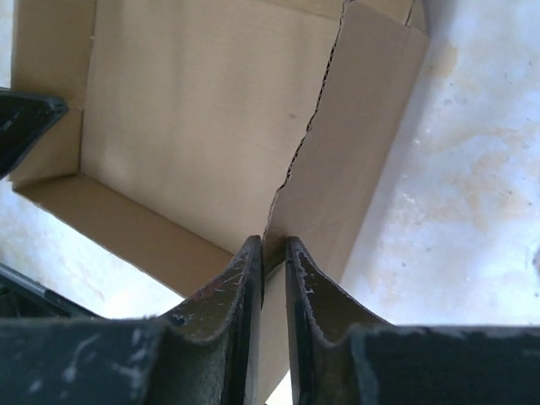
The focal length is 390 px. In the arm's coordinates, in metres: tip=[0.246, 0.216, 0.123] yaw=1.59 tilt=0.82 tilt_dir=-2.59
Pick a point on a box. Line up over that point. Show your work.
Box: pixel (216, 123)
Spot straight below the gripper: (362, 194)
Error right in the picture ≈ -0.108 m
Error up in the picture ≈ 0.042 m
Picture right, in the arm's axes = (cos(yaw), sin(yaw)) = (cos(1.59), sin(1.59)) = (-0.019, 1.000)
Picture up, in the arm's axes = (-sin(yaw), cos(yaw)) = (-1.000, -0.019)
Move = error right * picture right + error up * picture up = -0.108 * (-0.019, 1.000) + 0.042 * (-1.000, -0.019) = (-0.040, -0.109) m
Target = tip + move = (0.246, 0.216) + (-0.040, -0.109) = (0.206, 0.107) m
Length of the move = sqrt((-0.040)^2 + (-0.109)^2) = 0.116 m
Lined up to begin with (within 0.02 m)? 0.116 >= 0.02, so no
